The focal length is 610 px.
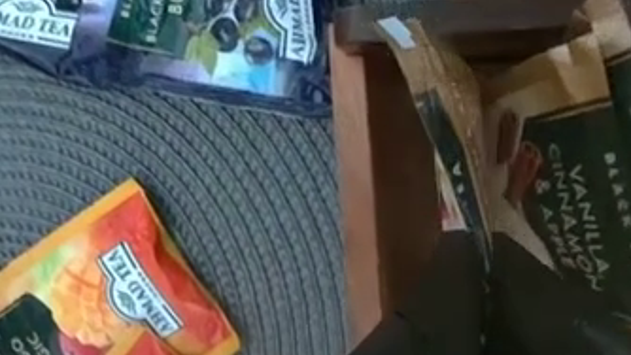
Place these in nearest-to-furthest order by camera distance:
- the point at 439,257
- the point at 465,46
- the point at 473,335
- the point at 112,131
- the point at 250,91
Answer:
1. the point at 473,335
2. the point at 439,257
3. the point at 465,46
4. the point at 250,91
5. the point at 112,131

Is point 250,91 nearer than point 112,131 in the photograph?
Yes

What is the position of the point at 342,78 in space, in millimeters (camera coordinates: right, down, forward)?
(7, -22, 136)

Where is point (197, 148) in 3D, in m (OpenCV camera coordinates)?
(-0.036, -0.009, 0.201)

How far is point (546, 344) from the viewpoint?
0.06 meters

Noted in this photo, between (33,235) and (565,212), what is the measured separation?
7.04 inches

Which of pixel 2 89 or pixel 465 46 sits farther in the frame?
pixel 2 89

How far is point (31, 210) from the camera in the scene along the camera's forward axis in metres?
0.22

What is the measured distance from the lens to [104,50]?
19.7cm

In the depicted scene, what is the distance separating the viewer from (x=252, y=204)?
0.20 meters

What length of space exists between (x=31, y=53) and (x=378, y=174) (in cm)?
12.4

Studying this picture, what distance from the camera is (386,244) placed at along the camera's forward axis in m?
0.14

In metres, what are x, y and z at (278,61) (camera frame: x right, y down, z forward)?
(-0.010, -0.034, 0.183)

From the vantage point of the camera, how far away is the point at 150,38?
0.20m

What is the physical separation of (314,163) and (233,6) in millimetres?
52

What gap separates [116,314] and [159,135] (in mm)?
58

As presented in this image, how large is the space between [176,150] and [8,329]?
0.08 m

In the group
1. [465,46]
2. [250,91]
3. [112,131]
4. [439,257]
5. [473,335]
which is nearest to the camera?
[473,335]

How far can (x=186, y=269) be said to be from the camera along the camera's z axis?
0.20 metres

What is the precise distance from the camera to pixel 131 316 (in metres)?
0.20

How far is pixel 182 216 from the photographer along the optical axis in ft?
0.67

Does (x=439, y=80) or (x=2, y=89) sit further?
(x=2, y=89)

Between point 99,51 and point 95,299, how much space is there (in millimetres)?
77
